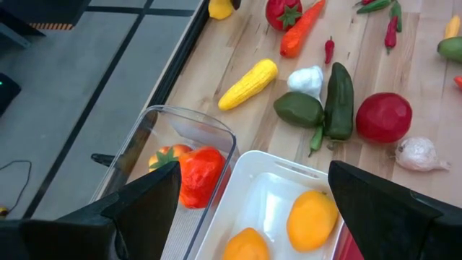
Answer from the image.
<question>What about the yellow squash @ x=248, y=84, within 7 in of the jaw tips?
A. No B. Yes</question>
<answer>A</answer>
